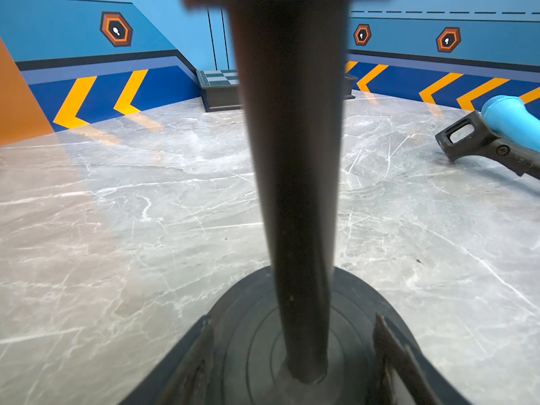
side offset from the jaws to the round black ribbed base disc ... Left 1.8 cm.
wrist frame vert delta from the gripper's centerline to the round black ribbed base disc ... Down 1.4 cm.
